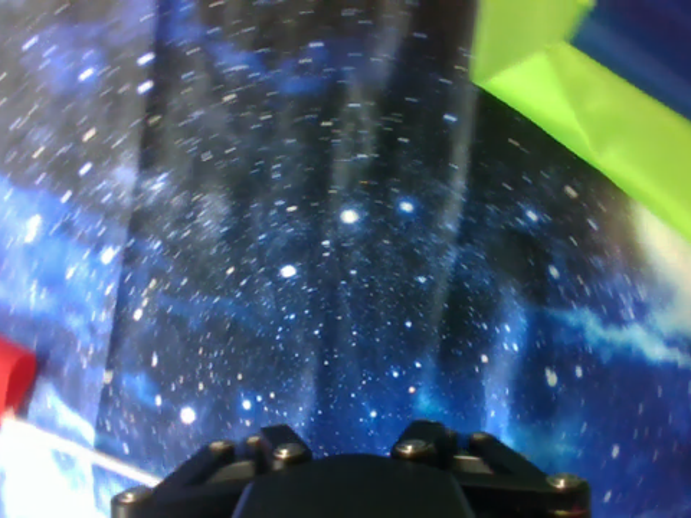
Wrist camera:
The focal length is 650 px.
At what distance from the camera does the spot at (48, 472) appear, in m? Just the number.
0.437
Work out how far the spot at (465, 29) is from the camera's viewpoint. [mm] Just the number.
416
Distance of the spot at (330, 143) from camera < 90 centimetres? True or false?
true
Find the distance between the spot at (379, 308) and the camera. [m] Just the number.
0.426
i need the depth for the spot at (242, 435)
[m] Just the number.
0.429
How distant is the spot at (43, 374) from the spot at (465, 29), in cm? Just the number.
35.5
